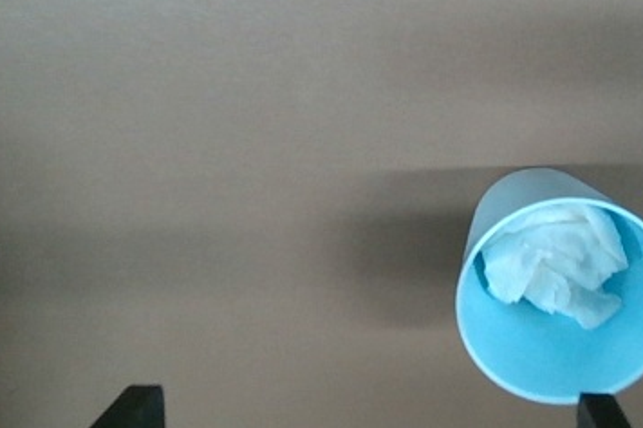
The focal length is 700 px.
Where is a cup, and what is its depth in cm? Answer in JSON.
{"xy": [548, 360], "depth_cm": 27.6}
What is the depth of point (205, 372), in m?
0.35
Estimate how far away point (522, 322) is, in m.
0.29
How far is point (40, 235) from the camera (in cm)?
32.9
